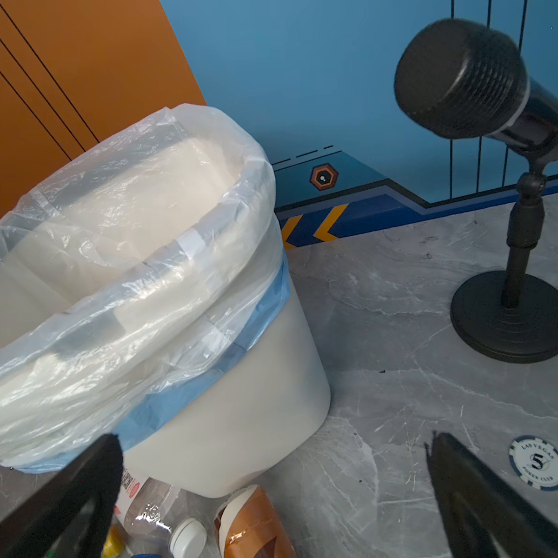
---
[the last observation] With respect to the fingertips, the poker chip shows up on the right side of the frame.
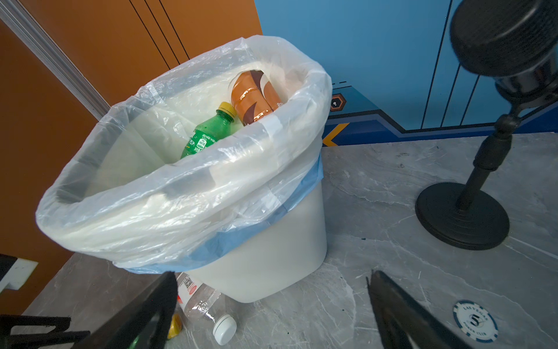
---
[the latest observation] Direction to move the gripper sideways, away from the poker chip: left.
